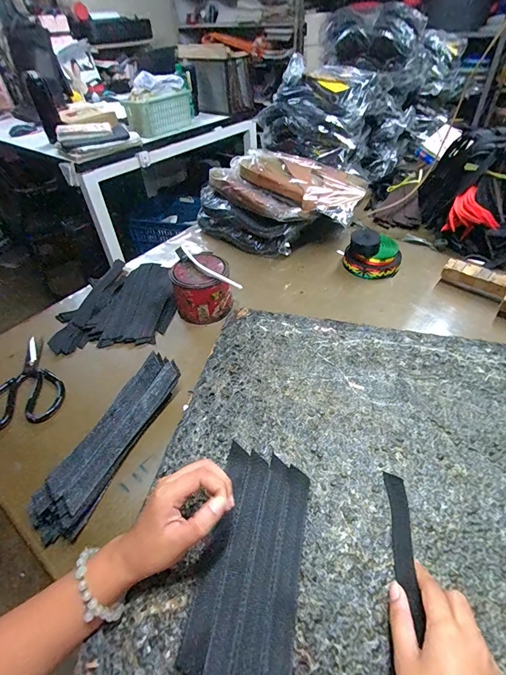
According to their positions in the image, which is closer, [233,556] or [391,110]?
[233,556]

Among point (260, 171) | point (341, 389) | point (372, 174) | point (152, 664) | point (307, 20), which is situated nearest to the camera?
point (152, 664)

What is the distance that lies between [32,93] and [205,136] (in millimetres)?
726

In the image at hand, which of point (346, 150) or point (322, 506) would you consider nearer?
point (322, 506)

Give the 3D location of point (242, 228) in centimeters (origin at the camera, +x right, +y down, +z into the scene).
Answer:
(-2.5, -25.0, 79.7)

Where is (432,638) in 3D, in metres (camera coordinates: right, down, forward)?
(0.138, 0.230, 0.264)

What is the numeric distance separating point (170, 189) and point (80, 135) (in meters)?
1.339

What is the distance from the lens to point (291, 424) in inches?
18.47

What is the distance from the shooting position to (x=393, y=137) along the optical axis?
102.6cm

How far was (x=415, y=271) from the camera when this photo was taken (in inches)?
28.58

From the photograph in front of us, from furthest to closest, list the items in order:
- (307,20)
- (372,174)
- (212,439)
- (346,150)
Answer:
(307,20), (372,174), (346,150), (212,439)

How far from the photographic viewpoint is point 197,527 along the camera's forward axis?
11.72 inches

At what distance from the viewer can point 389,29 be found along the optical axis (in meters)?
0.851

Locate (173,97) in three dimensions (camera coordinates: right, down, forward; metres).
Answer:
(-0.337, -1.017, 1.463)

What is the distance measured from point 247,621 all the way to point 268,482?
0.129 metres

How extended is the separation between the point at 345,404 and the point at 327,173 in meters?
0.573

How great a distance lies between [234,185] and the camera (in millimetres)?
772

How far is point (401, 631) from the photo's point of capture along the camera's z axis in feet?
0.947

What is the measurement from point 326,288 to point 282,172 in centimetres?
28.2

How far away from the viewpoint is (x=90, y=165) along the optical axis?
4.389 feet

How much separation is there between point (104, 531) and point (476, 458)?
1.489 ft

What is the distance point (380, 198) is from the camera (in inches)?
39.78

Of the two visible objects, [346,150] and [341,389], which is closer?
[341,389]
